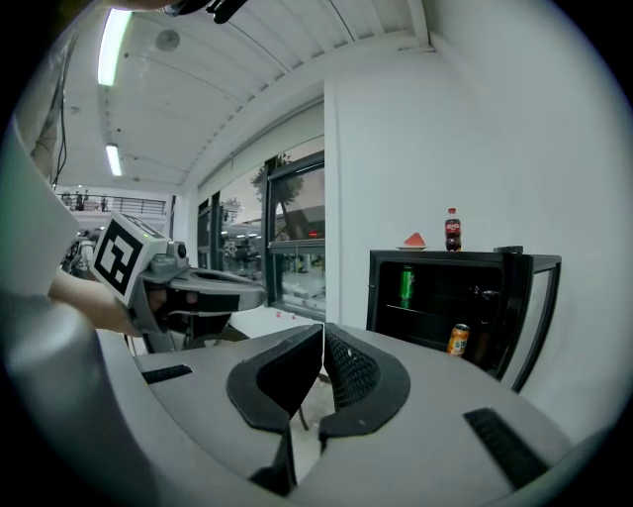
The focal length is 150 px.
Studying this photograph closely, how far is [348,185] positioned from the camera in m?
0.774

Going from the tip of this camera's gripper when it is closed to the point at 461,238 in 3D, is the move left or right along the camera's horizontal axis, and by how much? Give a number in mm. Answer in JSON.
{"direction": "right", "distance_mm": 500}

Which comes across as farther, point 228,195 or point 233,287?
point 228,195

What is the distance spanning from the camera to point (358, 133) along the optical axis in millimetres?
716

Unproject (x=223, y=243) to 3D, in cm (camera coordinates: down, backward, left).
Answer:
(-13.6, -201.0, 149.8)

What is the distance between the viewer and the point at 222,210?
6.585ft

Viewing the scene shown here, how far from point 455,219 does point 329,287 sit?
0.698 meters

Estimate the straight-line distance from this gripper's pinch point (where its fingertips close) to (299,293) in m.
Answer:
1.391

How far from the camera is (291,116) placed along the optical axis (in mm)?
1250

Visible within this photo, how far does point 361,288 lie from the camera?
76.9 cm

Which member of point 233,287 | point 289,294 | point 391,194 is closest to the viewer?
point 233,287

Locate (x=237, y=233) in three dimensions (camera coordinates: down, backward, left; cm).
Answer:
(-24.5, -178.0, 109.6)

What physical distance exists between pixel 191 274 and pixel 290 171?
4.708 ft

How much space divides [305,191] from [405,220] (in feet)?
3.095

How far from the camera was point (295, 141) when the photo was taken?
4.060ft

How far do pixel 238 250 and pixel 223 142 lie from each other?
1639mm

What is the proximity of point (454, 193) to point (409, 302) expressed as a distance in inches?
18.97

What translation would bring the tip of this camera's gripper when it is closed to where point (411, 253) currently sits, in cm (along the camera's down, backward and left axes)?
(-5.1, -23.9, -23.3)

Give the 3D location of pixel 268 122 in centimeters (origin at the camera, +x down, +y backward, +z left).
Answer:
(-151.4, -136.3, 62.8)

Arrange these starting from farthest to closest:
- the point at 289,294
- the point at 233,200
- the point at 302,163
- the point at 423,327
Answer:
the point at 233,200, the point at 289,294, the point at 302,163, the point at 423,327

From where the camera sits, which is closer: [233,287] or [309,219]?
[233,287]

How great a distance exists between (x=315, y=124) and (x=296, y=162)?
0.407 metres

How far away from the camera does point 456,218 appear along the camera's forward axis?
0.428 metres

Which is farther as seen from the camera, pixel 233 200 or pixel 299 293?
pixel 233 200

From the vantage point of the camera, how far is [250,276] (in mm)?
1692

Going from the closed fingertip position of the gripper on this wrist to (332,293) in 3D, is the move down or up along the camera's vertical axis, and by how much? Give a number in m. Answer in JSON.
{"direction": "down", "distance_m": 0.190}

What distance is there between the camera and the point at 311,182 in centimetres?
125.0
